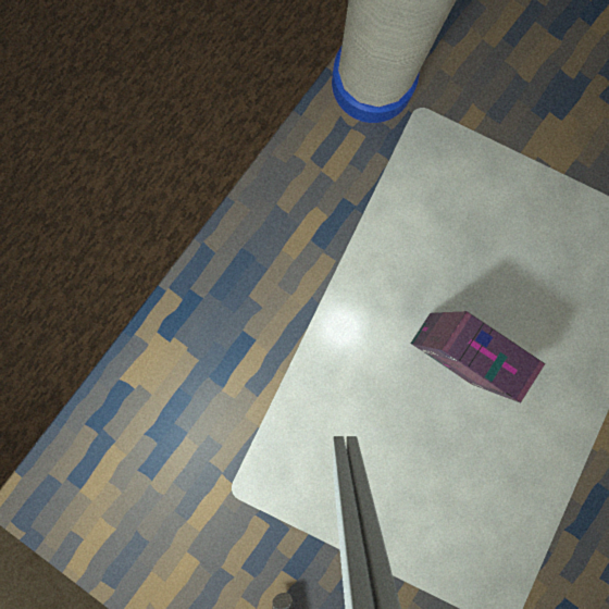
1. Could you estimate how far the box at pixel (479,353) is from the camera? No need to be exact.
27 centimetres
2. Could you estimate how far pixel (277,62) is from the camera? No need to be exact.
132 centimetres
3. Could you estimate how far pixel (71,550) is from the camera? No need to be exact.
33 centimetres
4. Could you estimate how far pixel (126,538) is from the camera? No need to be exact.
33 centimetres
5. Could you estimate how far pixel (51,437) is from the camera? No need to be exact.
34 centimetres
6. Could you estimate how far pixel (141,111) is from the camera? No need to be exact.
131 centimetres
